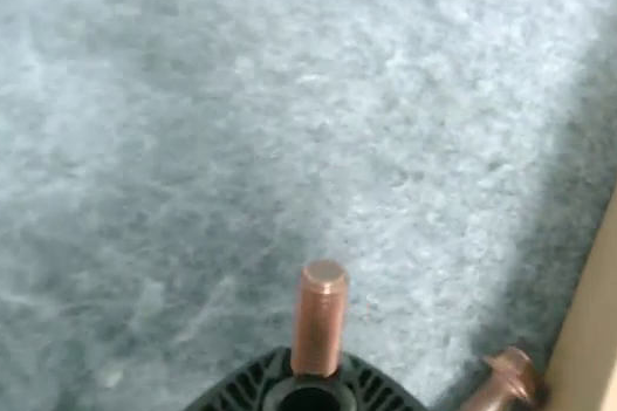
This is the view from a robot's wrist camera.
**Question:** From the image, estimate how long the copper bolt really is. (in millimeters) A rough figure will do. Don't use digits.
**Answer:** twenty-four millimetres

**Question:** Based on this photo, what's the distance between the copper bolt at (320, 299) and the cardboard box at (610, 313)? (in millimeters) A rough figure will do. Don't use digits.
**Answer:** eighty-six millimetres

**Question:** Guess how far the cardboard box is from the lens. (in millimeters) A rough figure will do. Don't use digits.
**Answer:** one hundred thirty-nine millimetres

